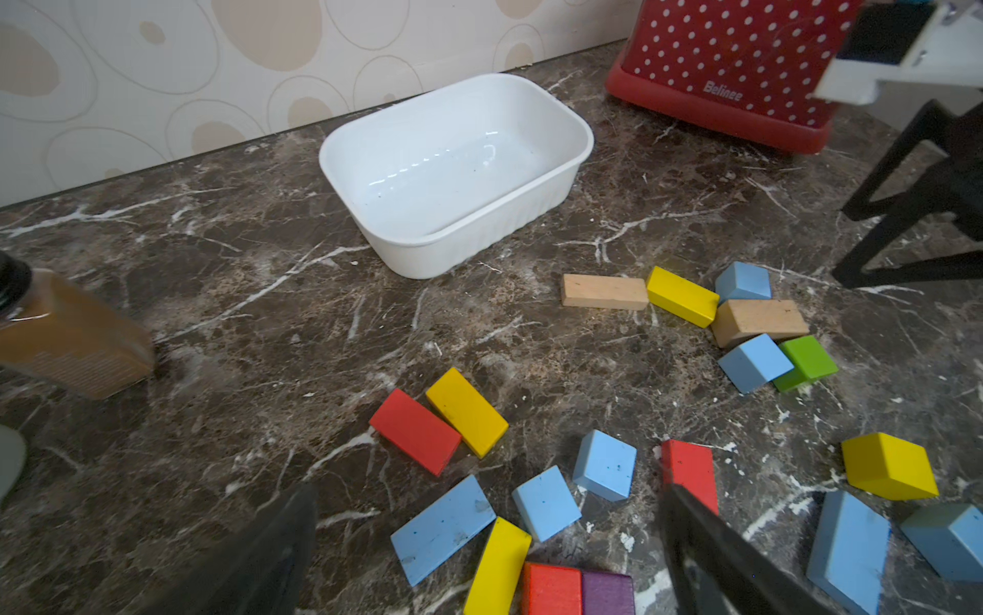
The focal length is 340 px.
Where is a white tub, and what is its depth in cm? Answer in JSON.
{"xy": [445, 169], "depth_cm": 39.1}
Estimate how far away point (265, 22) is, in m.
0.38
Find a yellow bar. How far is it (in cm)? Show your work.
Position in the image: (499, 569)
Endpoints: (479, 565), (518, 579)
Size in the image = √((518 − 479)² + (579 − 565)²) = 41 px
True size ≈ 2.4 cm
Depth = focal length × true size ÷ size in the image = 340 × 2.4 ÷ 41 = 19.9 cm
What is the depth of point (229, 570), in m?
0.06
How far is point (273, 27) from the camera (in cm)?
38.3
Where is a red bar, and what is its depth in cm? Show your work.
Position in the image: (404, 421)
Endpoints: (381, 405), (450, 457)
Size in the image = √((450 − 381)² + (457 − 405)²) = 86 px
True size ≈ 6.0 cm
Depth = focal length × true size ÷ size in the image = 340 × 6.0 ÷ 86 = 23.7 cm
